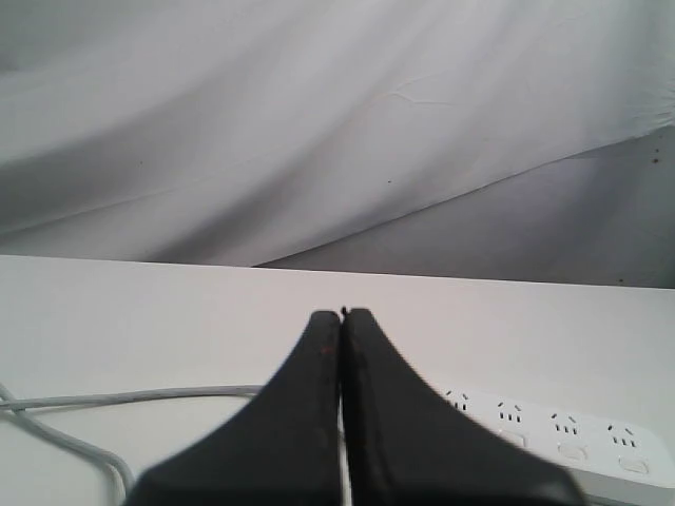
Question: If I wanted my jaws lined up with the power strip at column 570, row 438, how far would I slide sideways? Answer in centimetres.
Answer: 17.3 centimetres to the right

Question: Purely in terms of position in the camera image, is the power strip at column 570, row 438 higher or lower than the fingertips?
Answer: lower

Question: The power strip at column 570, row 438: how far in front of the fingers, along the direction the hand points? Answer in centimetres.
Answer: 21.0 centimetres

